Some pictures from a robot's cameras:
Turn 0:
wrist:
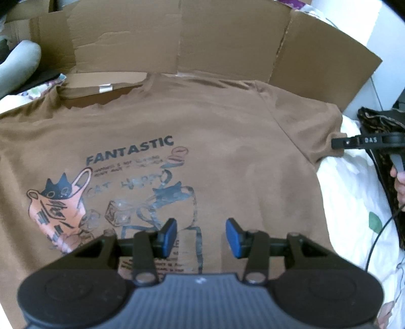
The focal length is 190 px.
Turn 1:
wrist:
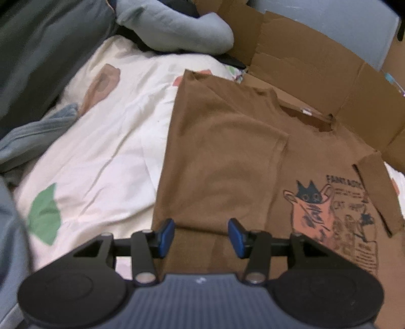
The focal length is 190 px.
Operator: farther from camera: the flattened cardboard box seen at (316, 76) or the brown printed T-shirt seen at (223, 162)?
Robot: The flattened cardboard box
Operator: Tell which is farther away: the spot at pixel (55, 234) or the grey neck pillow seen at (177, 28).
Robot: The grey neck pillow seen at (177, 28)
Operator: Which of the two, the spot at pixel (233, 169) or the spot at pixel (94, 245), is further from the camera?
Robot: The spot at pixel (233, 169)
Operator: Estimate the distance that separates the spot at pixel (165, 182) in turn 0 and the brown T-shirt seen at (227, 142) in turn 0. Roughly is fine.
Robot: 10 centimeters
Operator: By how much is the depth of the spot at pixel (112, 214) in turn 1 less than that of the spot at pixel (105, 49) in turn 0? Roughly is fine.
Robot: 15 centimeters
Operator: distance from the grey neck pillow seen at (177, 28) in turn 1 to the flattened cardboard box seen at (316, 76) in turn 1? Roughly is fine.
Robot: 39 centimeters
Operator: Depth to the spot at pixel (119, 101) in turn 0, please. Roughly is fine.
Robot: 26 centimeters
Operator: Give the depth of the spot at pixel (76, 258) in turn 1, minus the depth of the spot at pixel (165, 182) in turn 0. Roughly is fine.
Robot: -14 centimeters
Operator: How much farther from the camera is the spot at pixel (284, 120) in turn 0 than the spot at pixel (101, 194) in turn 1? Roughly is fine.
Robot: 10 centimeters
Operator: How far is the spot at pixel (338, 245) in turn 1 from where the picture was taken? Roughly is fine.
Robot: 19 centimeters
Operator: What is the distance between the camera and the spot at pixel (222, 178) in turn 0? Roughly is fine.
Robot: 21 centimeters
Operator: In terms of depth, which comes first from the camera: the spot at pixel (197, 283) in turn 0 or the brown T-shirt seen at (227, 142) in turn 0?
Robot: The spot at pixel (197, 283) in turn 0
